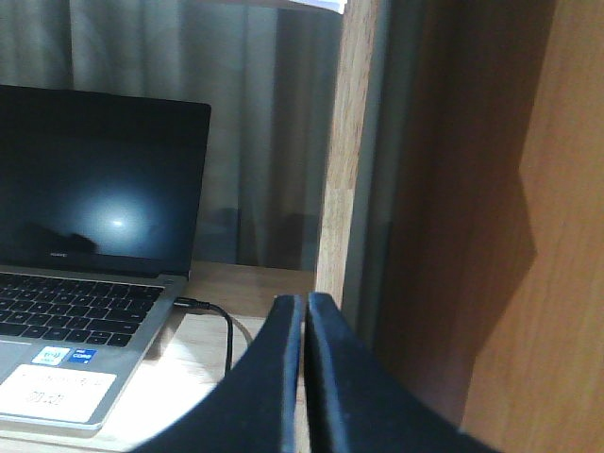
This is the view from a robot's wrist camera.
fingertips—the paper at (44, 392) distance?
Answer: 12.8 inches
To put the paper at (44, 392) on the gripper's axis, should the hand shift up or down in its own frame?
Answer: down
